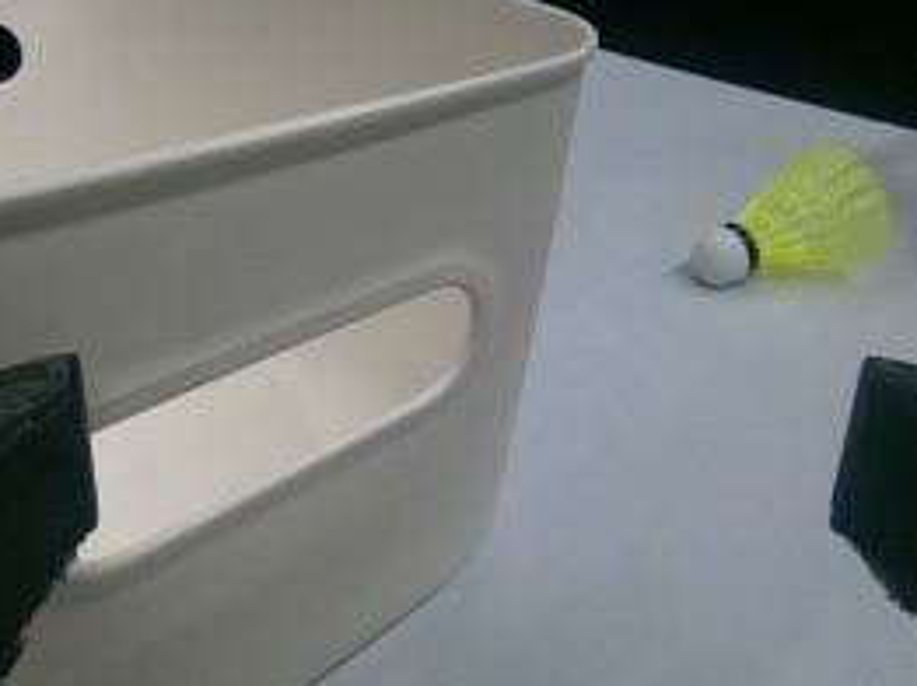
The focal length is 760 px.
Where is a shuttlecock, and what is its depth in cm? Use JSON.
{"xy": [803, 218], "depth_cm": 35.8}
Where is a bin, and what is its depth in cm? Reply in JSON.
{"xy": [180, 295], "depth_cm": 11.0}
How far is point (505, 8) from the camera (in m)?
0.177
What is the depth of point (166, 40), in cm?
28.7
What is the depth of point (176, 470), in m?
0.261
